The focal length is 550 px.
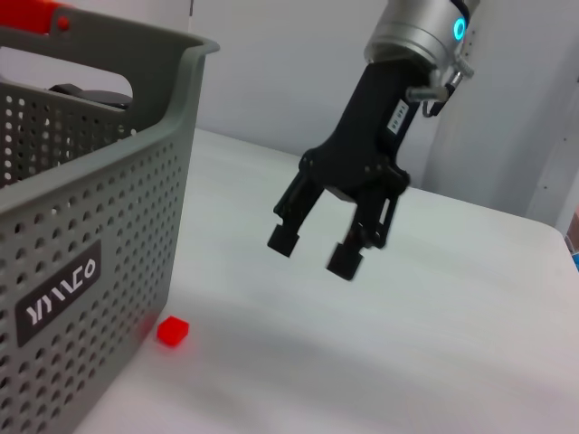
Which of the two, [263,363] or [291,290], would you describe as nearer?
[263,363]

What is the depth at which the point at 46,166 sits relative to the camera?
0.424 metres

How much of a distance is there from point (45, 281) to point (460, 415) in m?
0.277

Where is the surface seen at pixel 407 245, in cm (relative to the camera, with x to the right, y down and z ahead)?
(13.5, 2.7, 60.5)

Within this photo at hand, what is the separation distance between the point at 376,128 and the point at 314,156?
0.043 metres

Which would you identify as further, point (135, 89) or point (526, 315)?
point (526, 315)

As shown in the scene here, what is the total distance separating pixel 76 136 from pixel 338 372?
255 millimetres

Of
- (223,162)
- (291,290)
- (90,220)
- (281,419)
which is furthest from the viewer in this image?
(223,162)

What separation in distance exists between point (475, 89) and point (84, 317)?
0.704 metres

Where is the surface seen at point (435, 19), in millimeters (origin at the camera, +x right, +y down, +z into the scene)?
(90, -120, 331)

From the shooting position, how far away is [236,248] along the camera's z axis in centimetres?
52.2

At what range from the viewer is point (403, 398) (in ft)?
1.217

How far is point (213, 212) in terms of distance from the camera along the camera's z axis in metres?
0.590

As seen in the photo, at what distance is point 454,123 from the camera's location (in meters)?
0.824

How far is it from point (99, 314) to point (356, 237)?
6.07 inches

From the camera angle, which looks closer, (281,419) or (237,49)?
(281,419)

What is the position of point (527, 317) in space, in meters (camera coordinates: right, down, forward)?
(0.222, 0.088, 0.507)

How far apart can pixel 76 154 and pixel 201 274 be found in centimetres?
13.8

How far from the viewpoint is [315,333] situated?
420 mm

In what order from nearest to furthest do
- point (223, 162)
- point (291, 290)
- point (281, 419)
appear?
point (281, 419)
point (291, 290)
point (223, 162)

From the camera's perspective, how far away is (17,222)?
7.53 inches

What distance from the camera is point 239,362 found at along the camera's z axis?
371 mm

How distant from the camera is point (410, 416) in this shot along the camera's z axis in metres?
0.356
